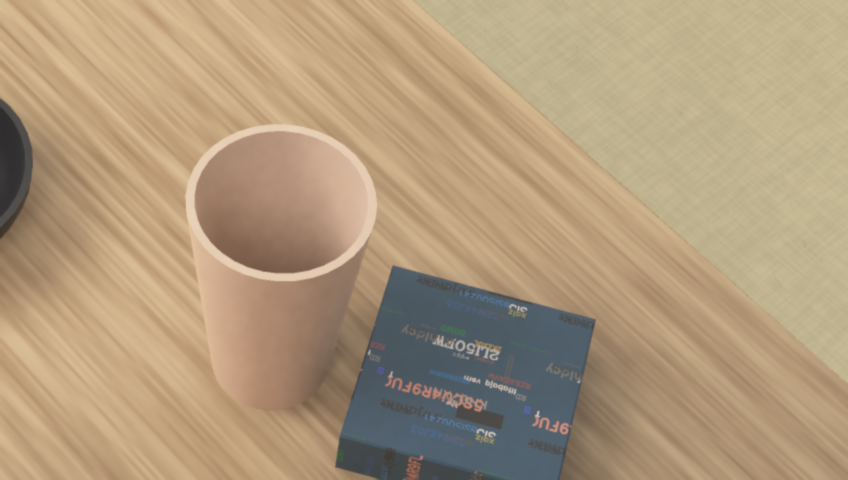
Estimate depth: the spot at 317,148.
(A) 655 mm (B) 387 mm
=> A
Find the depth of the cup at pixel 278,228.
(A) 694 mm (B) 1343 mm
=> A
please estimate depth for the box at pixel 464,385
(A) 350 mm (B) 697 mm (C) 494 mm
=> B
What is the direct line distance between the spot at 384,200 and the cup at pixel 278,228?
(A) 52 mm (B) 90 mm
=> B
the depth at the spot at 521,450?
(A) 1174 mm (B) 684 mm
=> B
